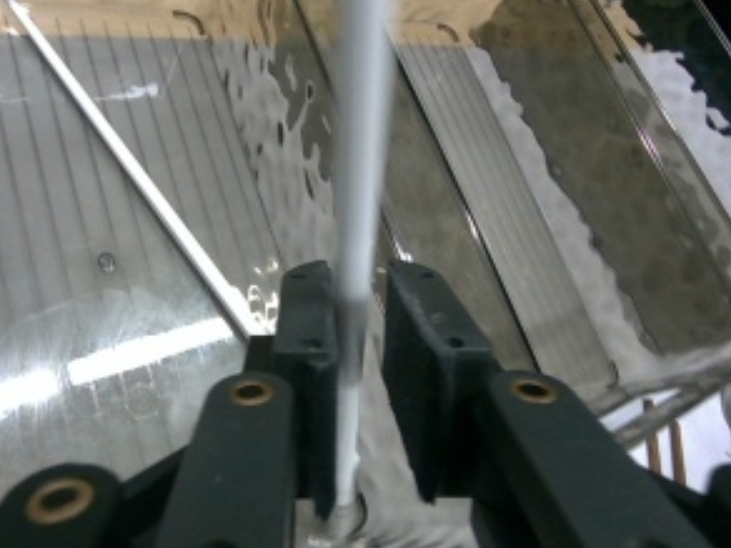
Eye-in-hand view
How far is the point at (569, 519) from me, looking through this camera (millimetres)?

51 millimetres.

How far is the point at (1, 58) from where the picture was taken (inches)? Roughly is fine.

8 inches.

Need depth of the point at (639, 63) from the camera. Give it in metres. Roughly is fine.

0.46 metres.

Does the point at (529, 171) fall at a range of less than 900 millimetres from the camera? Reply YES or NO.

YES.

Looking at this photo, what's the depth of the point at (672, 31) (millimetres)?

441 millimetres.

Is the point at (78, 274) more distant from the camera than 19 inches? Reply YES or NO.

NO.

